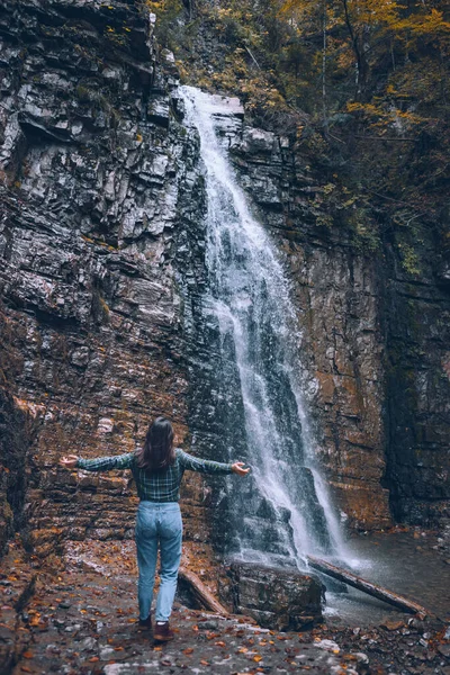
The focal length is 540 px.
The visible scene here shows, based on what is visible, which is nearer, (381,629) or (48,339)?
(381,629)

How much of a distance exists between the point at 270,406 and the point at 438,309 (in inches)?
245

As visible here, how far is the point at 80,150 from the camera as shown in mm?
11312

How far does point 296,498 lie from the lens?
38.8ft

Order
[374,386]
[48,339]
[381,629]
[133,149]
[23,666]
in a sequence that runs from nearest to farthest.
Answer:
[23,666], [381,629], [48,339], [133,149], [374,386]

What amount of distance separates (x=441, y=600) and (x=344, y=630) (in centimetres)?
256

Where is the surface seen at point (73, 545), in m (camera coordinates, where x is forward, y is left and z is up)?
(8.21, 2.29, -3.15)

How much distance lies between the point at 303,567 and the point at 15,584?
5972 mm

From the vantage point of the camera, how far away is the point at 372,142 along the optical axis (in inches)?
648

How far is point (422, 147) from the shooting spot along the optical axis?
16.1 meters

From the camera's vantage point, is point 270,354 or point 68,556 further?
point 270,354

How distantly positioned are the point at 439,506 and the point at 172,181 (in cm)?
1046

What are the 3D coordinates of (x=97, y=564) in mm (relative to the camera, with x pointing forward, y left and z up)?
(7938, 1872, -3323)

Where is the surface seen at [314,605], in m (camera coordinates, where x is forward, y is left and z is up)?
(7.83, -1.29, -3.88)

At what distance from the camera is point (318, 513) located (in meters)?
12.2

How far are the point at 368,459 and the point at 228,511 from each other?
5.32 metres

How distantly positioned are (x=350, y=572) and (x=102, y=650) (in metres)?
6.83

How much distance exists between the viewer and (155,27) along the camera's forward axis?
17.1 meters

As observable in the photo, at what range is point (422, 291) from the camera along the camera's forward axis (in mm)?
15555

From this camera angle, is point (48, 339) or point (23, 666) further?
point (48, 339)

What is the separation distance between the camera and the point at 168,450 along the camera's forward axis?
189 inches

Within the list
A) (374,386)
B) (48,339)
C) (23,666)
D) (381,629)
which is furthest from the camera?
(374,386)

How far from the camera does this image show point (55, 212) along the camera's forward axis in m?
10.7
